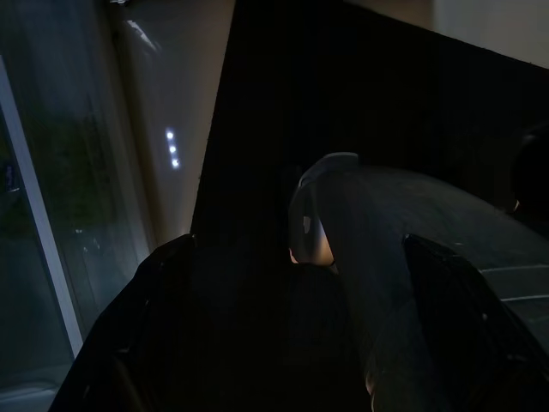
Any idea how far point <488, 257> is from point <103, 147>? Answer in cm. -> 46.3 centimetres
When you look at this picture and think about how far things are from the camera, which would you say is nearer, point <452, 287> or point <103, 147>? -> Point <452, 287>
Give me the depth of point <462, 244>. Answer in cm. -> 11.9 centimetres
Depth-wise, point <482, 278> or point <414, 236>: which comes first? -> Point <482, 278>
Compute the depth of point <98, 93> in camera coordinates. Answer in cm. -> 44.9 centimetres
Work out how far point <482, 278> is from point <462, 244>. Answer in cm. -> 3.9 centimetres
